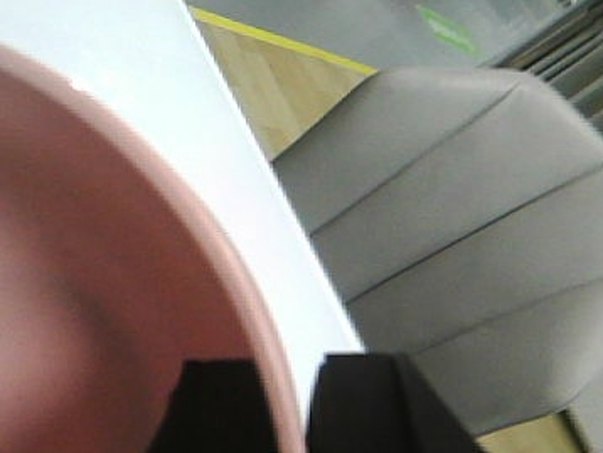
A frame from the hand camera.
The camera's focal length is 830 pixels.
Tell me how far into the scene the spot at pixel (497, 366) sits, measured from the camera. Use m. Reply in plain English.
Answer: That's 1.038 m.
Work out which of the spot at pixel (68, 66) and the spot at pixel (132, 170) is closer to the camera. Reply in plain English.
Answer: Closer: the spot at pixel (132, 170)
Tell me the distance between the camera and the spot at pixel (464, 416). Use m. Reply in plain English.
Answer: Roughly 1.025 m from the viewpoint.
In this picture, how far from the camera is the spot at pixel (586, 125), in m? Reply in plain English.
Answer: 1.139 m or so.
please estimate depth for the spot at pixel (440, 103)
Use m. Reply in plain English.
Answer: I'd say 1.100 m.
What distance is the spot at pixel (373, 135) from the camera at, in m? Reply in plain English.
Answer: Around 1.111 m.
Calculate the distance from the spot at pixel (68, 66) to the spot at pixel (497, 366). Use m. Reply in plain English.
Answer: That's roughly 0.675 m.
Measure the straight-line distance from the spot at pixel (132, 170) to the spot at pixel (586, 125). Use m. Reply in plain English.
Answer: Straight line: 1.102 m.
